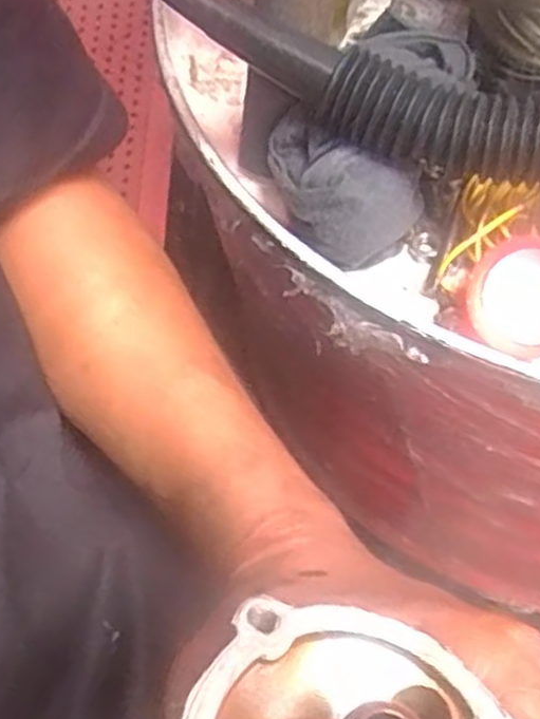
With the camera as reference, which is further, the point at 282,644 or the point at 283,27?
the point at 283,27

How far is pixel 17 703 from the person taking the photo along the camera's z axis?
0.870 feet

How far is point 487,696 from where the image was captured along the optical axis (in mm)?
176

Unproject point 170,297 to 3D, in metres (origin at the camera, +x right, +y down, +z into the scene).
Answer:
(-0.039, -0.025, 0.317)

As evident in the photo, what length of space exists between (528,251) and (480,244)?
0.071ft

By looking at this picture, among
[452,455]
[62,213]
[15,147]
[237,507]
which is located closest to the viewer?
[237,507]

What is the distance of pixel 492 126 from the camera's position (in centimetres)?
27.9

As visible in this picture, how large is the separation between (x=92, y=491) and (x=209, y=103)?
20.3cm

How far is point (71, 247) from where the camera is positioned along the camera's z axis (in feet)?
1.025

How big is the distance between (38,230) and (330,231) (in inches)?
4.47

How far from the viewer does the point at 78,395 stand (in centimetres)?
31.0

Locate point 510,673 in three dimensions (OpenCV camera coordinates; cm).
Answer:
(5.5, 7.1, 17.9)

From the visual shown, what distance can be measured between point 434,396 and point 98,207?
0.165 m

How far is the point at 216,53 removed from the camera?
1.354 ft

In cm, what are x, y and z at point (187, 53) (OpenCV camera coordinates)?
(-4.4, -16.5, 42.1)

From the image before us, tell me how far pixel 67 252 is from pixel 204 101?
0.137 meters

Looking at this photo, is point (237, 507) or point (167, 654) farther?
point (167, 654)

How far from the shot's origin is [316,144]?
31.3 centimetres

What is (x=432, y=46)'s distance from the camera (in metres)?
0.344

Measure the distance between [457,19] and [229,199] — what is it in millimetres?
136

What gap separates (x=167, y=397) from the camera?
0.918ft

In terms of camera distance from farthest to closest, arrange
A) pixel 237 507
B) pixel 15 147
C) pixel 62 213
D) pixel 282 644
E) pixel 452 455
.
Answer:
pixel 452 455 > pixel 62 213 > pixel 15 147 > pixel 237 507 > pixel 282 644

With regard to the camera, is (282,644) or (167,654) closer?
(282,644)
